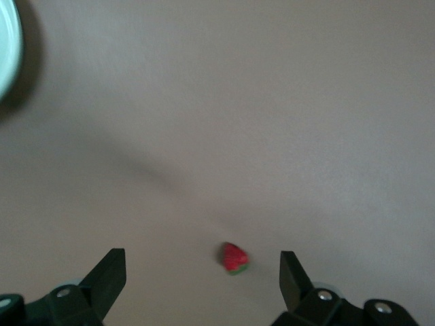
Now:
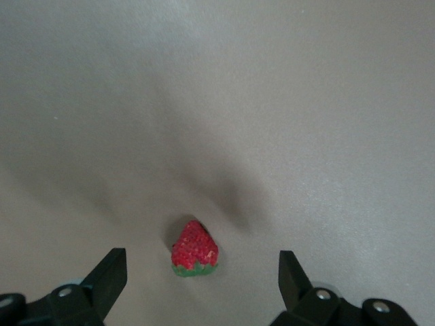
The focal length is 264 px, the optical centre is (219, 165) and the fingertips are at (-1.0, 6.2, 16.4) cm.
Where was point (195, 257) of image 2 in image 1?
[235, 262]
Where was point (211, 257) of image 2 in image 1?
[244, 259]
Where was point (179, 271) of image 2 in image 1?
[231, 273]
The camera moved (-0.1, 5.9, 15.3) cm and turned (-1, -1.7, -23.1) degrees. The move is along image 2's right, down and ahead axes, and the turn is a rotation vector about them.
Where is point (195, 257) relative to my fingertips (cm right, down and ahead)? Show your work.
Match in image 1: (235, 262)
Lens distortion: small, but there's too little parallax to triangulate reliably
Depth ≈ 17.0 cm
Right of the camera = (x - centre x) × depth / focal length = (195 - 219) × 17.0 / 264 = -1.5 cm
Down from the camera = (y - centre y) × depth / focal length = (257 - 165) × 17.0 / 264 = 5.9 cm
From the fingertips = (right, down, depth) - fingertips = (-1.5, 5.9, 17.0) - (-1.0, 6.2, 16.4) = (-0.5, -0.3, 0.6) cm
If I closed now, would that point be between the fingertips? maybe
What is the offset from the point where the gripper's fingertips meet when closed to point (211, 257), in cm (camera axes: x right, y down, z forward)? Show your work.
Match in image 1: (244, 259)
Lens distortion: small
Without the rotation = (244, 259) rotated by (1, 1.7, 23.1) degrees = (214, 258)
Shift in x = 214 - 211 = 3 px, too small to triangulate
Depth ≈ 17.5 cm
Right of the camera = (x - centre x) × depth / focal length = (211 - 219) × 17.5 / 264 = -0.5 cm
Down from the camera = (y - centre y) × depth / focal length = (257 - 165) × 17.5 / 264 = 6.1 cm
From the fingertips = (right, down, depth) - fingertips = (-0.5, 6.1, 17.5) - (-1.0, 6.2, 16.4) = (0.5, -0.1, 1.1) cm
If I closed now, would that point be between the fingertips? maybe
